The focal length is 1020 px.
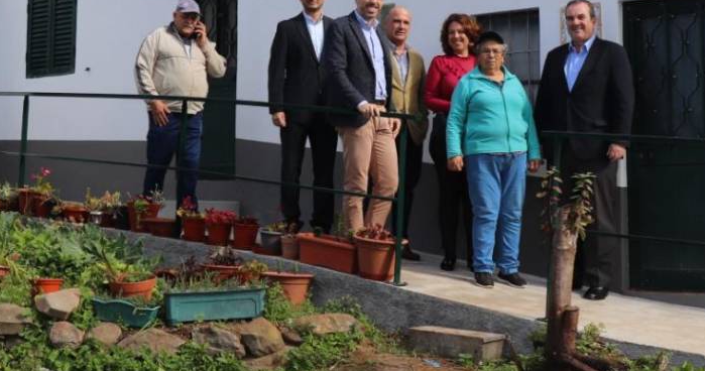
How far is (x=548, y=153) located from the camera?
290 inches

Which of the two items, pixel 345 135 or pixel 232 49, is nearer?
pixel 345 135

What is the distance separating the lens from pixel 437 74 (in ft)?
23.7

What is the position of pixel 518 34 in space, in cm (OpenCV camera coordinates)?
(126, -115, 789)

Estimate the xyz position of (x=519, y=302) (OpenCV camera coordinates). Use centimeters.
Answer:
(98, 69, 615)

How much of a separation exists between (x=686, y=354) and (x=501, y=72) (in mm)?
2281

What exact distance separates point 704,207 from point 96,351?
4.17 metres

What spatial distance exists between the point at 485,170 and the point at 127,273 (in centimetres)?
233

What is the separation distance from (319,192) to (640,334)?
7.71 feet

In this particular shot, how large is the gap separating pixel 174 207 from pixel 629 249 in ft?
12.1

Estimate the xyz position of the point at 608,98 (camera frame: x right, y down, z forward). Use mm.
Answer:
(1650, -568, 6751)

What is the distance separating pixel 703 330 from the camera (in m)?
5.78

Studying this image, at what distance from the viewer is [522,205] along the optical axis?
7.28 m

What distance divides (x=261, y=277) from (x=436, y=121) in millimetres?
1873

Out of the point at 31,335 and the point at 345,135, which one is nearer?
the point at 31,335

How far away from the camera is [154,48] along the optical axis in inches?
313

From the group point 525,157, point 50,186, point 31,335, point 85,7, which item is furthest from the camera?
point 85,7

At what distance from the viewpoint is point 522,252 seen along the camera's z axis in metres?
7.58

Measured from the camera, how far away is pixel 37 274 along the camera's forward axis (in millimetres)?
6693

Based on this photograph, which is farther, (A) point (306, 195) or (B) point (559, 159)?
(A) point (306, 195)

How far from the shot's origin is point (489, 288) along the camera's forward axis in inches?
257

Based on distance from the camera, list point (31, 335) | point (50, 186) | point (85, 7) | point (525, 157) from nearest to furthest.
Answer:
point (31, 335) → point (525, 157) → point (50, 186) → point (85, 7)

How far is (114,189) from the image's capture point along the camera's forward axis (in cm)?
1016
